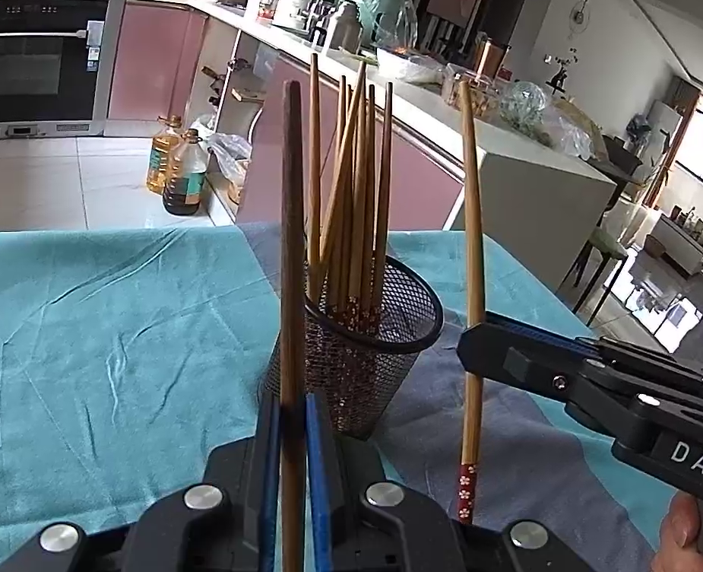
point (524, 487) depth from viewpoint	297 millimeters
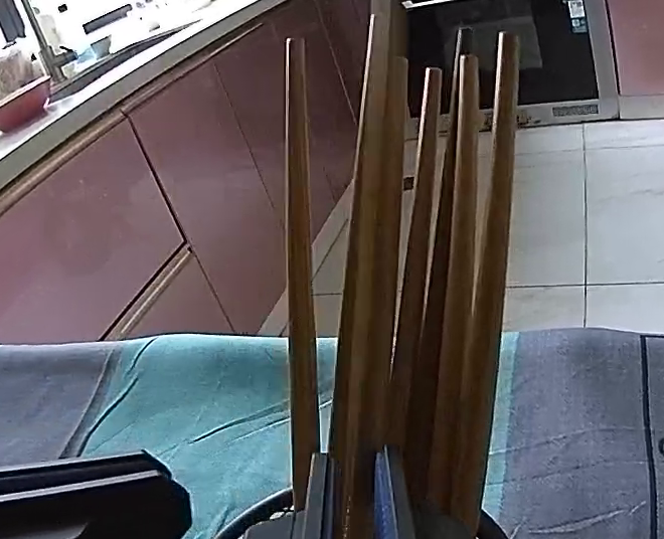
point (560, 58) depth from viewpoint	2042 millimeters
